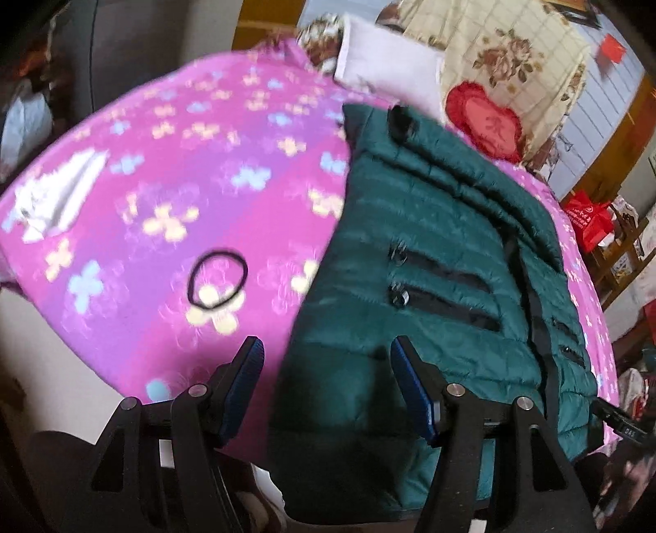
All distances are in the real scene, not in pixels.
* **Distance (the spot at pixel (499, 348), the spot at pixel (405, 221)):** 0.136 m
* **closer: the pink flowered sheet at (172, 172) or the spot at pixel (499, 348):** the spot at pixel (499, 348)
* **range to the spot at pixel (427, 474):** 0.091 m
